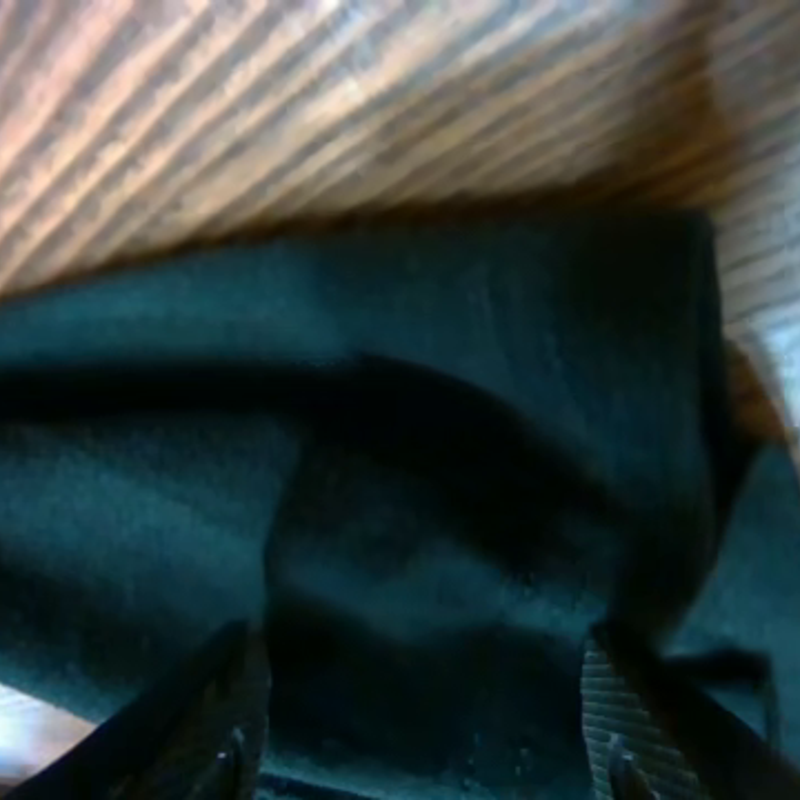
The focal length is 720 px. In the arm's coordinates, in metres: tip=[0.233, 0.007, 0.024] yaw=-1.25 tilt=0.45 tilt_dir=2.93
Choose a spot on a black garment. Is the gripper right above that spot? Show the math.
Black garment: pixel (276, 447)
Going straight down, the gripper lands at: (449, 553)
Offset right in the picture: about -0.028 m
Offset up in the picture: about 0.009 m
Picture right, in the arm's axes = (cos(yaw), sin(yaw)) = (cos(-1.25), sin(-1.25)) = (0.315, -0.949)
Picture up, in the arm's axes = (-sin(yaw), cos(yaw)) = (0.949, 0.315)
Move = offset right * picture right + offset up * picture up = -0.028 * (0.315, -0.949) + 0.009 * (0.949, 0.315) = (0.000, 0.029) m
Target = tip + move = (0.233, 0.007) + (0.000, 0.029) = (0.233, 0.036) m
Length of the move = sqrt(0.000^2 + 0.029^2) = 0.029 m
Lined up (within 0.02 m)? 0.029 >= 0.02, so no
